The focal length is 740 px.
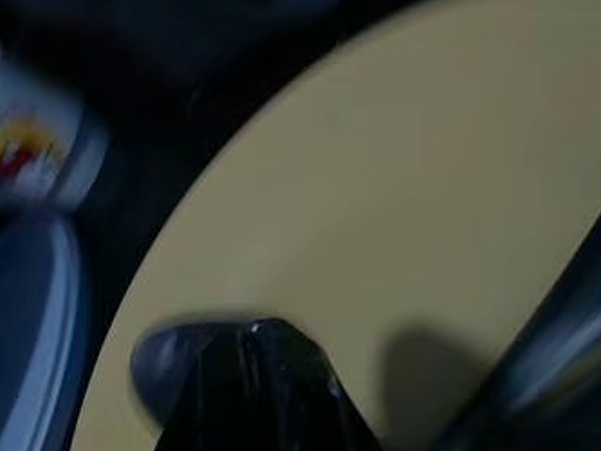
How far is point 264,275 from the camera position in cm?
17.6

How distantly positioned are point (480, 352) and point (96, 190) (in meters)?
0.350

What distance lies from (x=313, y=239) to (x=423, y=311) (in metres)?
0.033

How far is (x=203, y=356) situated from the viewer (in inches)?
3.45

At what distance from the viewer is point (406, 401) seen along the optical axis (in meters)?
0.147

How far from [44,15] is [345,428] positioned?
291 millimetres

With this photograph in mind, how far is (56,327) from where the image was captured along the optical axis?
378mm

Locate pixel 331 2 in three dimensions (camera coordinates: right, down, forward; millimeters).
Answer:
(12, -99, 332)

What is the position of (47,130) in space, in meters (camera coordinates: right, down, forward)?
(-0.151, -0.057, 0.423)

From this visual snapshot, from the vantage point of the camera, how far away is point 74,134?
1.418ft

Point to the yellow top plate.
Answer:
(426, 237)

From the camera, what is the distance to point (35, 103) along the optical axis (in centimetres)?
41.7

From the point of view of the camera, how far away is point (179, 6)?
0.310 m

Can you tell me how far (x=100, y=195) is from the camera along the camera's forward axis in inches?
17.58
